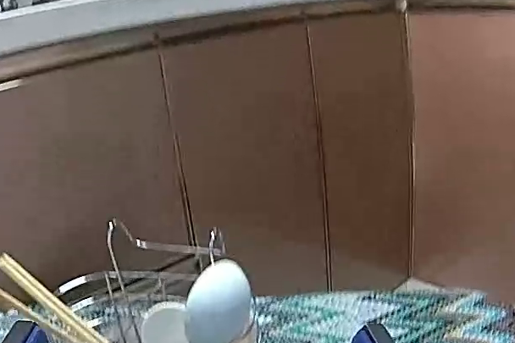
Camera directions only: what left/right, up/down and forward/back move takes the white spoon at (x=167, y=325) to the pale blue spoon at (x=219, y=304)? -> right: 30 mm; up: 24 mm; back: 46 mm
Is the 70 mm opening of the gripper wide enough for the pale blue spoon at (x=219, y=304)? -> yep
